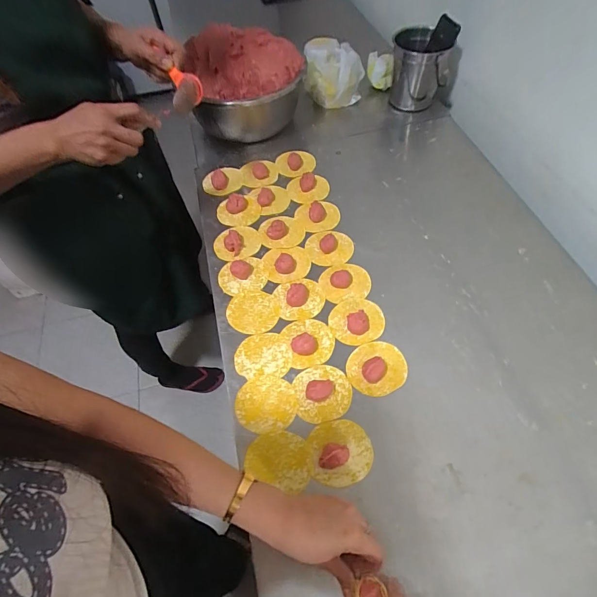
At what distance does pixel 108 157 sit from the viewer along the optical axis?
52.5cm

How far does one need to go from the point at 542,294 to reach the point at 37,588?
0.661 metres

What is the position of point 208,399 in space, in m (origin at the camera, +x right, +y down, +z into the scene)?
(-0.314, 0.353, 1.276)

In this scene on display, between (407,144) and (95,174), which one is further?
(407,144)

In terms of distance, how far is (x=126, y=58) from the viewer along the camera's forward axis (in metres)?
0.632

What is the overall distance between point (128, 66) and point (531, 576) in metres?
0.935

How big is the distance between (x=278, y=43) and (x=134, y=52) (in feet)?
0.961

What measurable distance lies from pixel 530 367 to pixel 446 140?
51.2cm

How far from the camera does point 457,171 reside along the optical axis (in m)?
0.738

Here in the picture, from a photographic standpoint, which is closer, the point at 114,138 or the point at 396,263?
the point at 114,138

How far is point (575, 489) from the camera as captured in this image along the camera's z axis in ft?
1.436

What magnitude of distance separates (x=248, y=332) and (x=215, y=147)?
0.494m

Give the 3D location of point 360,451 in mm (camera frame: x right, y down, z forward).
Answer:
(80, 199, 475)

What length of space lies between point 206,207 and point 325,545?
0.624 metres

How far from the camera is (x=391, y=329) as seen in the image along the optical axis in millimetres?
562

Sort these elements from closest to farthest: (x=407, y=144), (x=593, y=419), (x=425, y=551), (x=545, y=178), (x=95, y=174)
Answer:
(x=425, y=551) < (x=593, y=419) < (x=95, y=174) < (x=545, y=178) < (x=407, y=144)

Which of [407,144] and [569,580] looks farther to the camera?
[407,144]

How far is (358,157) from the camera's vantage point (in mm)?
807

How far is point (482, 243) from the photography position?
659mm

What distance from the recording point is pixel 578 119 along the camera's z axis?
660mm

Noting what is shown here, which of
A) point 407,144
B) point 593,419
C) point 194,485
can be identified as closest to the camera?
point 194,485

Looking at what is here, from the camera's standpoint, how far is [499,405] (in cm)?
49.2

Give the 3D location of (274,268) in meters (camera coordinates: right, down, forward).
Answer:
(-0.041, -0.053, 0.639)
